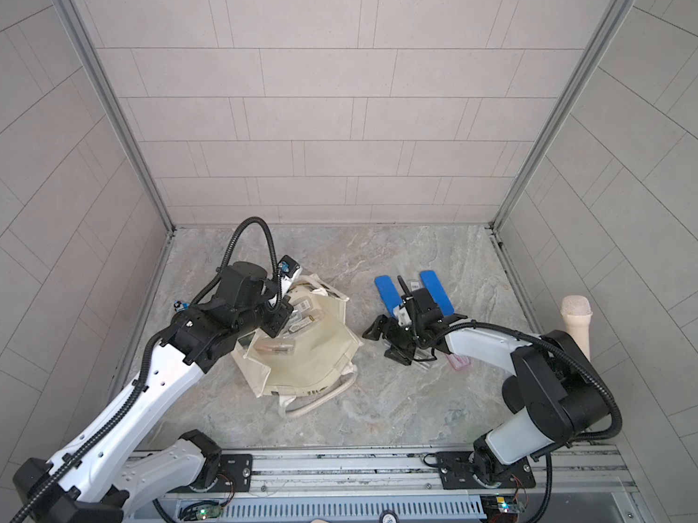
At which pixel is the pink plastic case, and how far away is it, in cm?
(456, 361), 88.1 cm
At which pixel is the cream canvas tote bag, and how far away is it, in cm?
(310, 364), 83.2 cm
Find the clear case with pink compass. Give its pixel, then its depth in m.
(265, 347), 0.882 m
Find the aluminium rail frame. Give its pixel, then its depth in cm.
(396, 485), 72.5 cm
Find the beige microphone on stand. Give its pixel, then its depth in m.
(576, 311), 0.640 m
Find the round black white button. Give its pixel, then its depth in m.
(387, 519), 0.682 m
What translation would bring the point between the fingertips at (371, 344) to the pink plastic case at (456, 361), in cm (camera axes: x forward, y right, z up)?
-2.0, 21.5, -3.8
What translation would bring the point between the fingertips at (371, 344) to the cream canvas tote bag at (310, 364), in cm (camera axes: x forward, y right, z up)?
-6.9, -15.8, -2.9
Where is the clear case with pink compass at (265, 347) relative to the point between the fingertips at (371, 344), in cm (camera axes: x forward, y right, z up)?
-1.9, -27.6, -0.1
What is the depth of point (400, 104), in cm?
92.3
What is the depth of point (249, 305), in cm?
53.4
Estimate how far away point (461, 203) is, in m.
1.186
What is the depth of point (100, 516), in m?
0.396
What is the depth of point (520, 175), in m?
1.074
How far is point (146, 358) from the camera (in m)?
0.447
